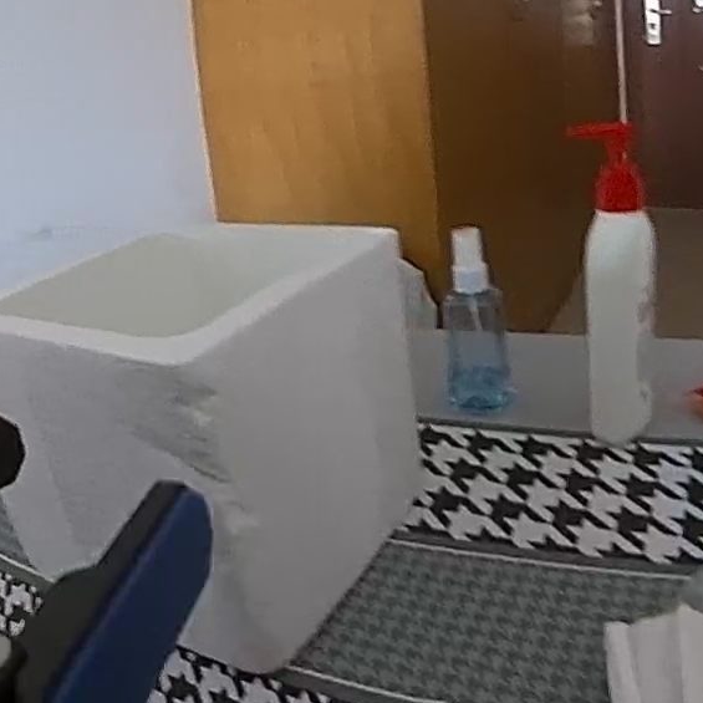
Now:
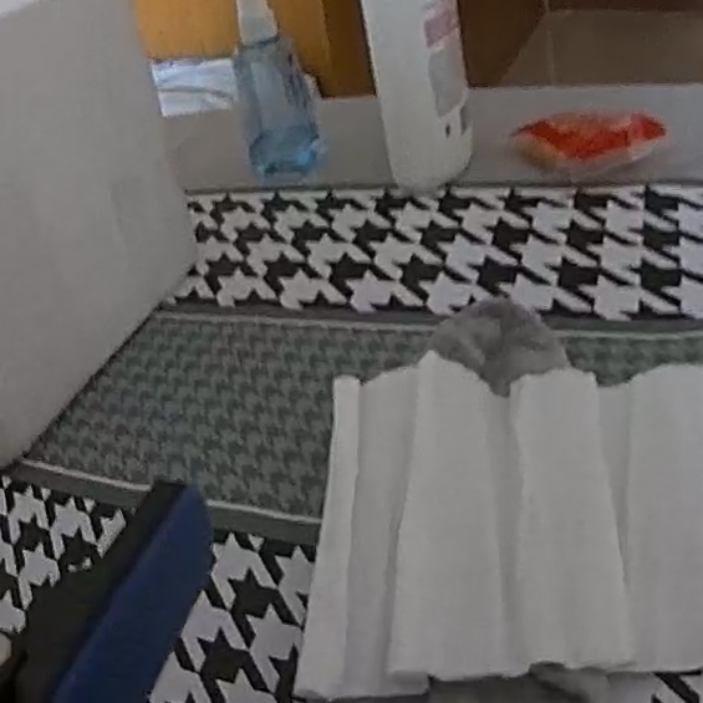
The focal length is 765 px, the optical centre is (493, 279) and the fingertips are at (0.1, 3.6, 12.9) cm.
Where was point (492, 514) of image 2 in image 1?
out of view
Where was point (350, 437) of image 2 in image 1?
[628, 671]
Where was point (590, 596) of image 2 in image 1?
out of view
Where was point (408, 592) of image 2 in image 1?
out of view
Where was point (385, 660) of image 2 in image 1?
out of view
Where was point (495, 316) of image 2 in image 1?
out of view
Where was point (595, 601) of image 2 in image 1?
out of view
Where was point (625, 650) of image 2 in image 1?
out of view
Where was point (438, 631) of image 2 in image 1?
out of view
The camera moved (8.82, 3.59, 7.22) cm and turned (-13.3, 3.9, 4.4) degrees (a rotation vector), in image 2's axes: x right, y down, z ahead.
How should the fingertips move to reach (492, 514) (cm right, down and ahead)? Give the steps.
In image 1: out of view, so can't triangulate
Depth by eye: about 20.5 cm
Right of the camera: about 0.0 cm
Down from the camera: about 6.5 cm
From the fingertips = (right, down, depth) - fingertips = (0.0, 6.5, 20.5) - (0.1, 3.6, 12.9) = (-0.1, 2.9, 7.6) cm
Would the fingertips close on that exact spot? no
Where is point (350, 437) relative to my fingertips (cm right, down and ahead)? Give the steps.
In image 1: (628, 671)
Lens distortion: too large to triangulate
Depth by eye: about 23.1 cm
Right of the camera: about -4.5 cm
Down from the camera: about 4.9 cm
From the fingertips = (right, down, depth) - fingertips = (-4.5, 4.9, 23.1) - (0.1, 3.6, 12.9) = (-4.6, 1.3, 10.2) cm
Would the fingertips close on that exact spot? no
